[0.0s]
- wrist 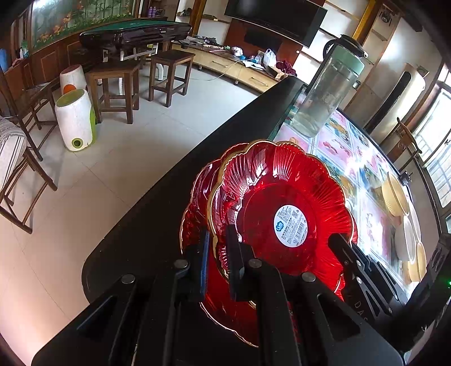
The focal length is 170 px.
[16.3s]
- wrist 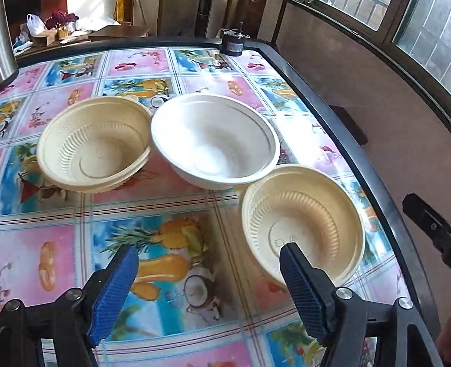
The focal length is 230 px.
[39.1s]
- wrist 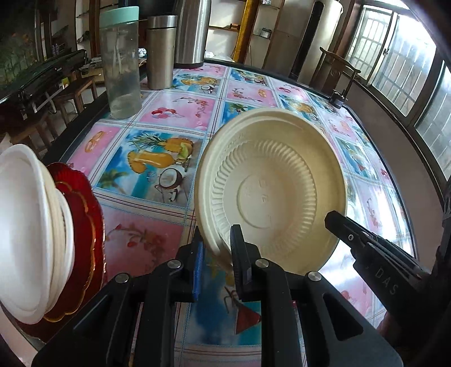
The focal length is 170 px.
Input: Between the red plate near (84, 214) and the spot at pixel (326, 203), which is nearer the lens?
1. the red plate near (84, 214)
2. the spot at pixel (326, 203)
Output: 1
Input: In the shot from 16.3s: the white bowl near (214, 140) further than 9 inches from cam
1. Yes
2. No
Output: 1
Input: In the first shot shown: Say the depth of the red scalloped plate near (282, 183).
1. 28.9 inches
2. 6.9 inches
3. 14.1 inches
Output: 2
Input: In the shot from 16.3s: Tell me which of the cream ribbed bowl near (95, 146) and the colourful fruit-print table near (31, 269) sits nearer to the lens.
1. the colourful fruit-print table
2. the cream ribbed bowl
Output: 1
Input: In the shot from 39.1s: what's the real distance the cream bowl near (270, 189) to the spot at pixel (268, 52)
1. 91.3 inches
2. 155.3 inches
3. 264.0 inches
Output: 1
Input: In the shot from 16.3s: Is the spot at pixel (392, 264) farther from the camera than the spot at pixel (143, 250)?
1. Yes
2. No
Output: 1
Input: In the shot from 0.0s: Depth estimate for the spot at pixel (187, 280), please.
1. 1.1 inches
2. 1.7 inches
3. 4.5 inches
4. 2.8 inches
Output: 4
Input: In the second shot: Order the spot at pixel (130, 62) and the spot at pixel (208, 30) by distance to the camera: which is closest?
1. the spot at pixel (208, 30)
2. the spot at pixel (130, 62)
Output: 2
